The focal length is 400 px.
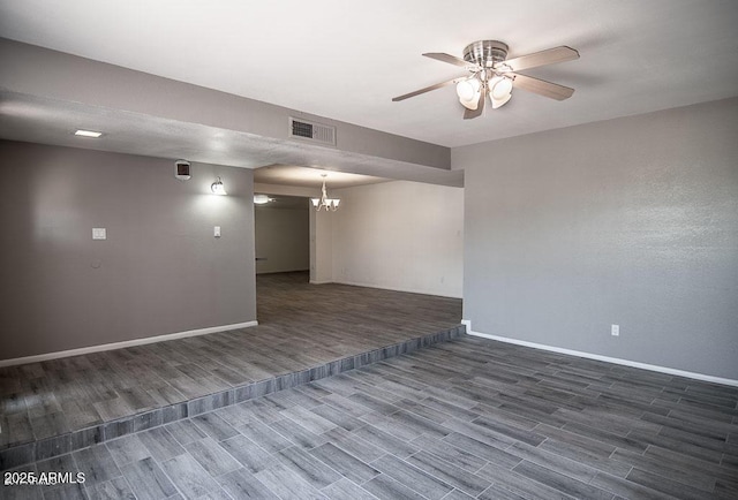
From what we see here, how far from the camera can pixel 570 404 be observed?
11.3 feet

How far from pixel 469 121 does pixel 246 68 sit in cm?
248

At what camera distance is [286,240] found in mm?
14453

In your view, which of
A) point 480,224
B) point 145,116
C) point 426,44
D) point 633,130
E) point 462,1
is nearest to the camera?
point 462,1

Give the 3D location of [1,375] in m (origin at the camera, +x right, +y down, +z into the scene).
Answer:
(-3.56, 1.21, 3.87)

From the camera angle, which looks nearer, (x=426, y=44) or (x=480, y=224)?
(x=426, y=44)

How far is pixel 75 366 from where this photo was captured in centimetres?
413

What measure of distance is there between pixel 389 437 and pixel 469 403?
91 cm

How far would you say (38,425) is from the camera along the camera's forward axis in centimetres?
284

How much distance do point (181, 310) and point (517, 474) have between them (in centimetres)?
454

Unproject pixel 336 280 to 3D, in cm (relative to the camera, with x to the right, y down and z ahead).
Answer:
(-91, 84, 1106)

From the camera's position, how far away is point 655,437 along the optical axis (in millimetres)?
2906

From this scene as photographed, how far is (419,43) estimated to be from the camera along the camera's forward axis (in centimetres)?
264

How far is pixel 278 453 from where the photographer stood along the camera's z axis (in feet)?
8.98

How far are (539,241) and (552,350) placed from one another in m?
1.36

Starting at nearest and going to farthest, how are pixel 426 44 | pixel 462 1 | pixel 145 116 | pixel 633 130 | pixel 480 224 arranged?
pixel 462 1
pixel 426 44
pixel 145 116
pixel 633 130
pixel 480 224

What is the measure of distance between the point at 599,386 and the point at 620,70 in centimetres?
282

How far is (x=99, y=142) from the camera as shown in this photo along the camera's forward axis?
4211 mm

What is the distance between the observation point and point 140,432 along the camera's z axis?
3.01m

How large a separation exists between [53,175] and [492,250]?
5332 millimetres

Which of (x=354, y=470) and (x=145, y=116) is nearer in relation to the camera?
(x=354, y=470)

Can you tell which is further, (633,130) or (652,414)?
(633,130)

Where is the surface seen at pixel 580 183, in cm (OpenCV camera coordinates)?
(248, -78, 468)
